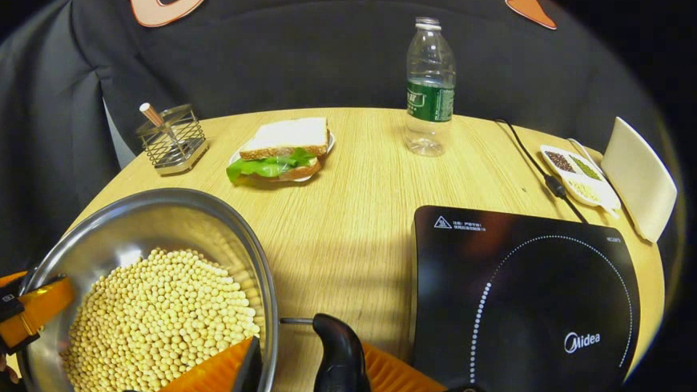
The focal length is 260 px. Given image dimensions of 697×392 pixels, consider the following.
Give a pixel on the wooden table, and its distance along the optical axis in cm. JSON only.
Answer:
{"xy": [359, 200], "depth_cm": 29.0}

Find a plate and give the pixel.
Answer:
[331,144]

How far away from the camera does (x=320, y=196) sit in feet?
0.974

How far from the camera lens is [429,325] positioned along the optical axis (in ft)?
0.415

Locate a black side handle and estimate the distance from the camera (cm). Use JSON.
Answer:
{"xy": [334, 380], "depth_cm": 8.7}

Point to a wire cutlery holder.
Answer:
[174,142]

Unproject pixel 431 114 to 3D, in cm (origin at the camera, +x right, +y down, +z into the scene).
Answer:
(11.4, -12.4, 31.8)

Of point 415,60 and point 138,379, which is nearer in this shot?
point 138,379

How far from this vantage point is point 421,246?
0.570 feet

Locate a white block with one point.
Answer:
(642, 178)

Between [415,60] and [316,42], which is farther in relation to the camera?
[316,42]

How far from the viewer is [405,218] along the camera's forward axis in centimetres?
26.7

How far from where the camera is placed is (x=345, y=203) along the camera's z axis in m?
0.287

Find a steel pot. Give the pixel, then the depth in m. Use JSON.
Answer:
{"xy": [141, 225], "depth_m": 0.190}

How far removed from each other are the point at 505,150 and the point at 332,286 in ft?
1.284

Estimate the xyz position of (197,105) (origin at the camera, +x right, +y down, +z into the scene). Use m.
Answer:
(-0.398, -0.307, 0.592)

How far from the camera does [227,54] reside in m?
0.493

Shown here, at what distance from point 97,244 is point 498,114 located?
2.661 ft

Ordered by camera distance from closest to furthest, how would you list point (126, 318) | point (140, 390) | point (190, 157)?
1. point (140, 390)
2. point (126, 318)
3. point (190, 157)

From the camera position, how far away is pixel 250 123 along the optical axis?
19.39 inches

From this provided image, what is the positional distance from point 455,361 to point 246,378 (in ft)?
0.362

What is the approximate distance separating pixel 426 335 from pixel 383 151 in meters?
0.299

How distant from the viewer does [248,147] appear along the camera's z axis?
0.303m
